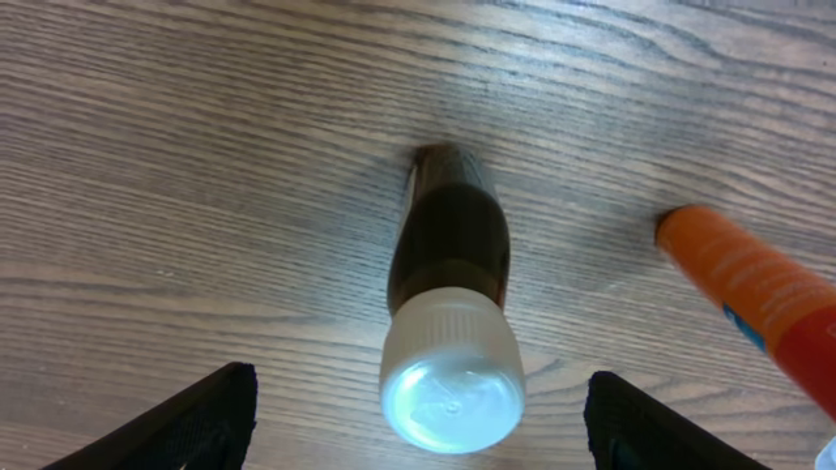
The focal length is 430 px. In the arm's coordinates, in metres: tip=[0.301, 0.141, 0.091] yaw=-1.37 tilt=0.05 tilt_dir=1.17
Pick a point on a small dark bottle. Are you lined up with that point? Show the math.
Small dark bottle: pixel (448, 248)
Going straight down, the gripper lands at: (415, 386)
Error right in the picture ≈ 0.007 m
Error up in the picture ≈ 0.023 m
Picture right, in the arm's axes = (cos(yaw), sin(yaw)) = (cos(-1.37), sin(-1.37)) = (0.199, -0.980)
Picture up, in the arm's axes = (-sin(yaw), cos(yaw)) = (0.980, 0.199)
Move = error right × picture right + error up × picture up = 0.007 × (0.199, -0.980) + 0.023 × (0.980, 0.199) = (0.024, -0.002) m
Goal = tip + move = (0.301, 0.141) + (0.024, -0.002) = (0.325, 0.139) m
Length of the move = √(0.024² + (-0.002)²) = 0.024 m
Lined up (within 0.02 m)? 0.024 ≥ 0.02, so no
